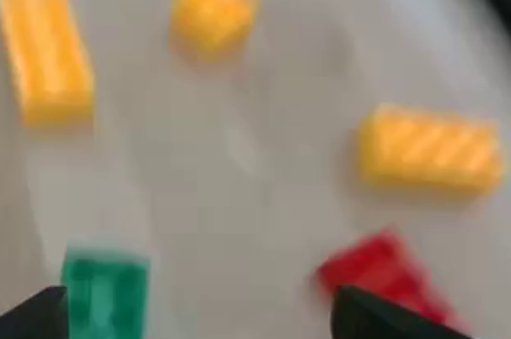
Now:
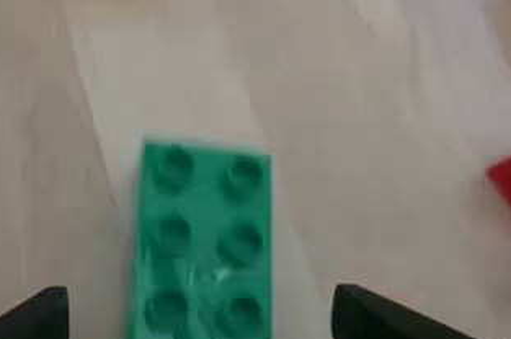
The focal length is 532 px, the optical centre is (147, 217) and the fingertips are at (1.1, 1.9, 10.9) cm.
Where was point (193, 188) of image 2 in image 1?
[93, 286]
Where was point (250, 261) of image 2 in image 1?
[128, 333]
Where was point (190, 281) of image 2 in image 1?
out of view
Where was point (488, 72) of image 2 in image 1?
[323, 200]
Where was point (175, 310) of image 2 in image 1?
out of view
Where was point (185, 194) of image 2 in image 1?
[88, 290]
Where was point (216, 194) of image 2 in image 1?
[109, 291]
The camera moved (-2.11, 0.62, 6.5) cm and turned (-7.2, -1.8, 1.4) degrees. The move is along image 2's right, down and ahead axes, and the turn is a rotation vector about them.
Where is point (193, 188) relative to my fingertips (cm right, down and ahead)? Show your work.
Same point in image 1: (93, 286)
Lens distortion: small
Without the rotation = (93, 286) rotated by (7.2, 1.8, -1.4) degrees = (111, 220)
Parallax in x = 111 - 193 = -82 px
Pixels from centre = 111 - 147 = -36 px
Depth = (focal length * move right - pixels from centre * move ahead) / parallax = (532 * (-2.11) - (-36) * 6.5) / (-82) = (-1122.52 - (-234)) / (-82) = -888.52 / (-82) = 10.8 cm
Right of the camera = (x - centre x) * depth / focal length = (193 - 147) * 10.8 / 532 = 0.9 cm
Down from the camera = (y - centre y) * depth / focal length = (188 - 217) * 10.8 / 532 = -0.6 cm
Offset = (right, down, depth) - fingertips = (0.9, -0.6, 10.8) - (1.1, 1.9, 10.9) = (-0.2, -2.5, -0.1) cm
Between the fingers? no
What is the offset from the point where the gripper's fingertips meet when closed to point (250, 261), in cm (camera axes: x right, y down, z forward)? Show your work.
Same point in image 1: (128, 333)
Lens distortion: small
Without the rotation = (128, 333) rotated by (7.2, 1.8, -1.4) degrees = (147, 265)
Parallax in x = 147 - 250 = -103 px
Pixels from centre = 147 - 147 = 0 px
Depth = (focal length * move right - pixels from centre * move ahead) / parallax = (532 * (-2.11) - 0 * 6.5) / (-103) = (-1122.52 - 0) / (-103) = -1122.52 / (-103) = 10.9 cm
Right of the camera = (x - centre x) * depth / focal length = (250 - 147) * 10.9 / 532 = 2.1 cm
Down from the camera = (y - centre y) * depth / focal length = (261 - 217) * 10.9 / 532 = 0.9 cm
Offset = (right, down, depth) - fingertips = (2.1, 0.9, 10.9) - (1.1, 1.9, 10.9) = (1.0, -1.0, 0.0) cm
Between the fingers? yes
